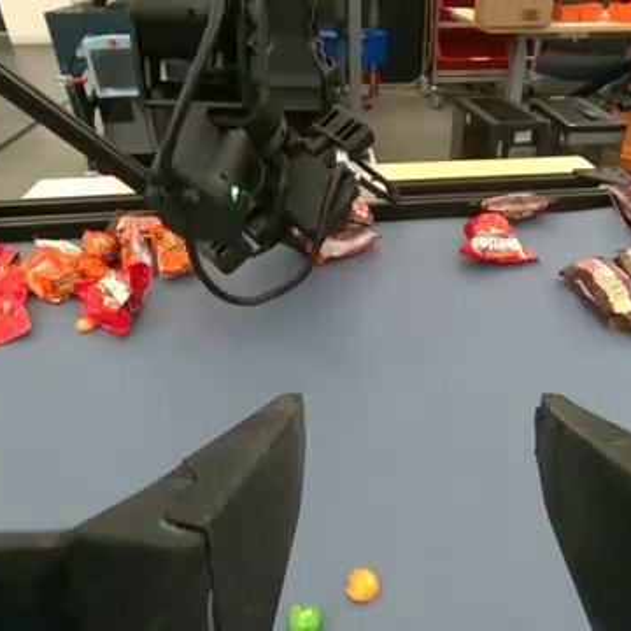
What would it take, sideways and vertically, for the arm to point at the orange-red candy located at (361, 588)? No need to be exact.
left by 2 centimetres and down by 16 centimetres
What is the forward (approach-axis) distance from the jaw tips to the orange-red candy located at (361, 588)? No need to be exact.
11 centimetres
